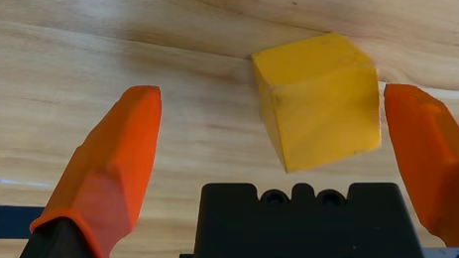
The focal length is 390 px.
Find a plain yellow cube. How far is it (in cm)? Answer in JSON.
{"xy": [316, 83], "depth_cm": 13.7}
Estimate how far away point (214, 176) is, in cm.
19.2
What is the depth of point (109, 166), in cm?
9.5
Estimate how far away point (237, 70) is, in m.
0.172
